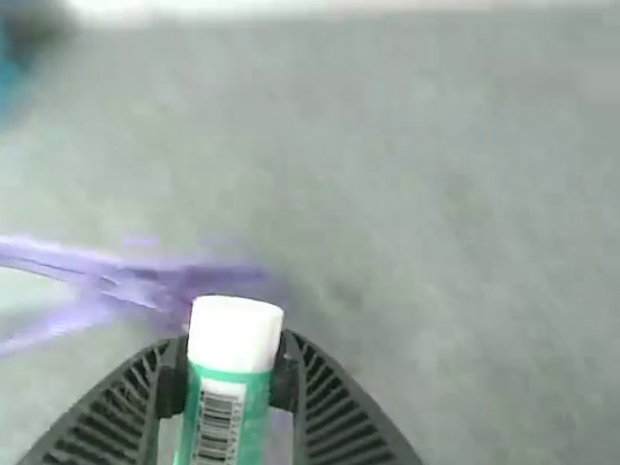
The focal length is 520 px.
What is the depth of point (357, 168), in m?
0.415
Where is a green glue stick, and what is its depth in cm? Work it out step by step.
Location: (233, 330)
Endpoints: (184, 417), (266, 427)
Size in pixels = sqrt((266 - 184)**2 + (427 - 417)**2) = 83 px
Actual size ~ 1.9 cm
Distance from the camera = focal length * actual size / size in pixels = 520 * 1.9 / 83 = 11.9 cm
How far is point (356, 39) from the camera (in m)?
0.495
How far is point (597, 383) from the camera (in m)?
0.287
